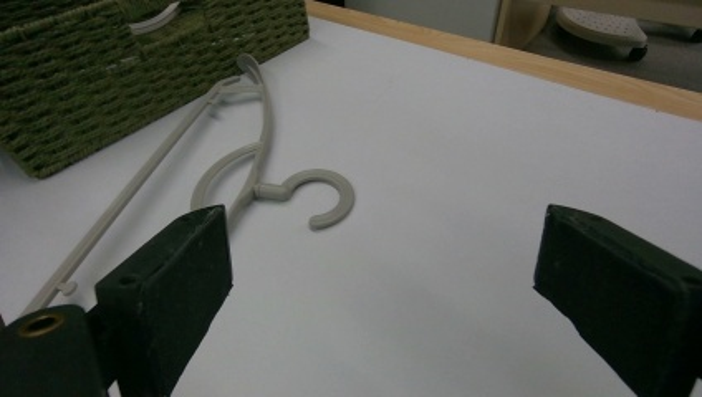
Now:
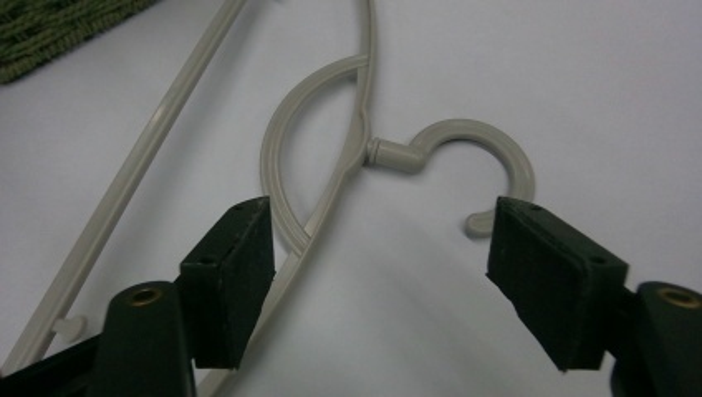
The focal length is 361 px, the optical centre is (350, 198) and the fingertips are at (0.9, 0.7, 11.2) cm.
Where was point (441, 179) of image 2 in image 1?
[300, 202]
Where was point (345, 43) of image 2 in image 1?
[253, 137]
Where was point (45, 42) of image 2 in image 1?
[72, 152]
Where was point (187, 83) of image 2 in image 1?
[152, 164]
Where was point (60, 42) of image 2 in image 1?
[81, 152]
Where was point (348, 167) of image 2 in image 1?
[240, 198]
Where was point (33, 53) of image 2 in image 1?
[64, 159]
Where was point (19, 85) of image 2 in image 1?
[51, 178]
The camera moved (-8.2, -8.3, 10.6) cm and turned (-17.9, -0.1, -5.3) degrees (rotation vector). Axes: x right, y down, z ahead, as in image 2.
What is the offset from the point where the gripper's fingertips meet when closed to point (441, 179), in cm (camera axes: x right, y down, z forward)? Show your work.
In image 1: (300, 202)
Lens distortion: small
Corrected for the turn = (300, 202) rotated by (17.9, 0.1, 5.3) degrees = (303, 81)
Shift in x = 303 - 441 = -138 px
Pixels from centre = 303 - 350 = -47 px
Depth = (focal length · move right - pixels from centre · move ahead) / shift = (361 · (-8.2) - (-47) · 10.6) / (-138) = (-2960.2 - (-498.2)) / (-138) = -2462 / (-138) = 17.8 cm
Right of the camera = (x - centre x) · depth / focal length = (441 - 350) · 17.8 / 361 = 4.5 cm
Down from the camera = (y - centre y) · depth / focal length = (179 - 198) · 17.8 / 361 = -0.9 cm
From the fingertips = (right, down, depth) - fingertips = (4.5, -0.9, 17.8) - (0.9, 0.7, 11.2) = (3.6, -1.6, 6.6) cm
If I closed now, would that point be between the fingertips? no
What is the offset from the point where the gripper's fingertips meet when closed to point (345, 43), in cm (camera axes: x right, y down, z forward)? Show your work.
In image 1: (253, 137)
Lens distortion: small
Corrected for the turn = (253, 137) rotated by (17.9, 0.1, 5.3) degrees = (255, 0)
Shift in x = 255 - 345 = -90 px
Pixels from centre = 255 - 350 = -95 px
Depth = (focal length · move right - pixels from centre · move ahead) / shift = (361 · (-8.2) - (-95) · 10.6) / (-90) = (-2960.2 - (-1007)) / (-90) = -1953.2 / (-90) = 21.7 cm
Right of the camera = (x - centre x) · depth / focal length = (345 - 350) · 21.7 / 361 = -0.3 cm
Down from the camera = (y - centre y) · depth / focal length = (43 - 198) · 21.7 / 361 = -9.3 cm
From the fingertips = (right, down, depth) - fingertips = (-0.3, -9.3, 21.7) - (0.9, 0.7, 11.2) = (-1.2, -10.0, 10.5) cm
If I closed now, would that point be between the fingertips? no
